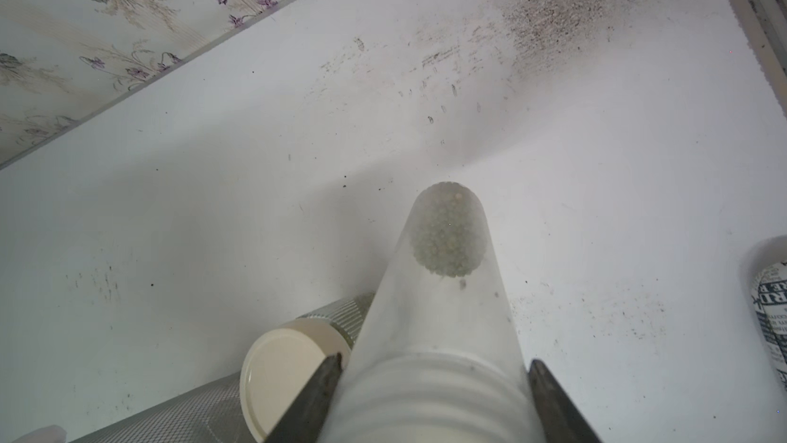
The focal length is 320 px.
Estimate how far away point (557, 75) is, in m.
0.33
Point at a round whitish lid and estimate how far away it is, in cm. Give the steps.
Position in the image: (290, 349)
Edge pixels: (242, 407), (330, 325)
Size in pixels = √((330 − 242)² + (407 − 325)²) = 120 px
Real size ≈ 7.9 cm
Distance = focal length × real size / size in pixels = 320 × 7.9 / 120 = 21.1 cm
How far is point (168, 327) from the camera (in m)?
0.43
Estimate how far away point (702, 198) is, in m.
0.29
